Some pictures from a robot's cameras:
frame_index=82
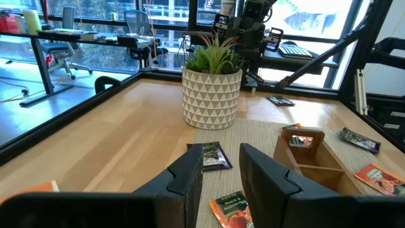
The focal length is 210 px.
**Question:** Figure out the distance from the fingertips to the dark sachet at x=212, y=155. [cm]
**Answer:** 26.2 cm.

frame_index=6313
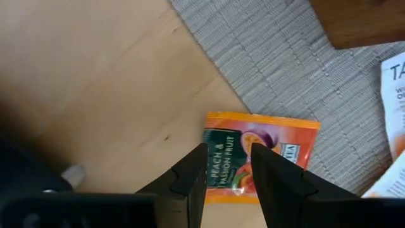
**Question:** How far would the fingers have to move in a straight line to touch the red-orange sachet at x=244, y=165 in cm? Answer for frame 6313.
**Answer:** 3.4 cm.

